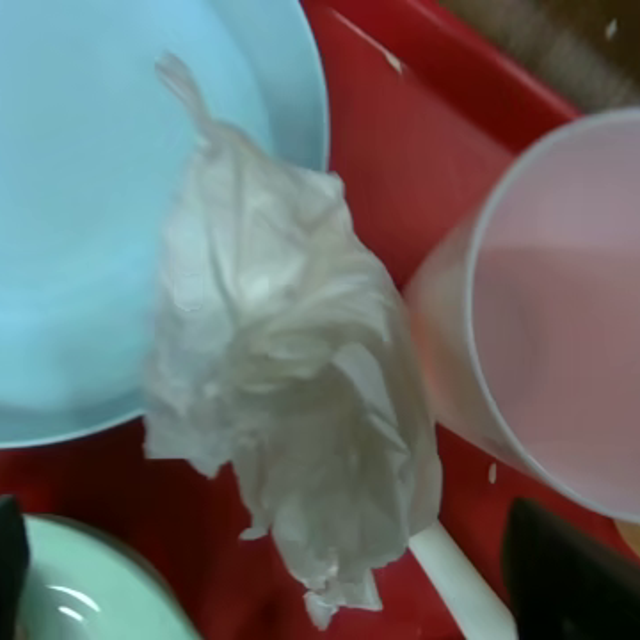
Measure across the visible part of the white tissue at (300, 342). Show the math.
Physical span ≈ 5.4 cm
Endpoints: (155, 342), (409, 342)
Apparent span = 409 - 155 = 254 px
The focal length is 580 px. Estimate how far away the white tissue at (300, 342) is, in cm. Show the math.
Depth = focal length · physical span / apparent span = 580 · 5.4 / 254 = 12.3 cm
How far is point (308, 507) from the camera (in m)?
0.127
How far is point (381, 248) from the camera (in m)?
0.190
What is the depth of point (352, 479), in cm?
12.1
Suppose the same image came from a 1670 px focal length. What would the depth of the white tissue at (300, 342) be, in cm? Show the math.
Depth = focal length · physical span / apparent span = 1670 · 5.4 / 254 = 35.5 cm
